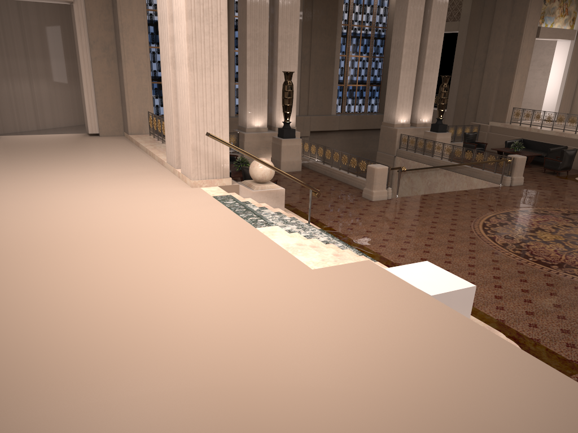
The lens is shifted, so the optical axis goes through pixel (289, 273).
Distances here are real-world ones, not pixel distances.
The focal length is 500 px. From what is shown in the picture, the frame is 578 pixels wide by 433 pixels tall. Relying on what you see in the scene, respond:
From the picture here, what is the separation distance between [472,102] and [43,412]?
70.4 ft

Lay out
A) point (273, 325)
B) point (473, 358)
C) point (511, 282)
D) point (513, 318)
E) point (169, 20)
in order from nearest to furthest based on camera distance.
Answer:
point (473, 358) → point (273, 325) → point (513, 318) → point (511, 282) → point (169, 20)

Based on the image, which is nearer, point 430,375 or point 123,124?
point 430,375

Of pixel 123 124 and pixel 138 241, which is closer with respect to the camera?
pixel 138 241

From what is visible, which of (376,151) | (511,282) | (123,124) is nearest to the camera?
(511,282)

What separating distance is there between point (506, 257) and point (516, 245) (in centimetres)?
86

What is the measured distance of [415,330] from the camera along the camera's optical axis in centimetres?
432

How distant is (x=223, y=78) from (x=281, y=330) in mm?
5615

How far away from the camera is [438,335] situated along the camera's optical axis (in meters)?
4.25

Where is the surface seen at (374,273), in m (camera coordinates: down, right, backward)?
(0.00, 0.94, -5.44)

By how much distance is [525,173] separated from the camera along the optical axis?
15.9m

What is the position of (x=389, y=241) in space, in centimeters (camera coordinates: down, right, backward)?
(-60, 190, -939)

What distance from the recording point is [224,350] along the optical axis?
3.91 m

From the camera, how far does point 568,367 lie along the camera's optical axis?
5613 millimetres

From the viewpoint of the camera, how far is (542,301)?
720cm

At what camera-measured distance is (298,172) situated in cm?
1494

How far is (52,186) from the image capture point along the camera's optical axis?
8.49m

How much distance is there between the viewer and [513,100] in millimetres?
19270

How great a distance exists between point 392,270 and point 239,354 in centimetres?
271

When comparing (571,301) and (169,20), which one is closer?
(571,301)

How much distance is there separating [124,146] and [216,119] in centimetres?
482

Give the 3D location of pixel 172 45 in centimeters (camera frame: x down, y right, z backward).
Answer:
(-399, -204, -871)

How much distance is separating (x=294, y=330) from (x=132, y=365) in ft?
4.40
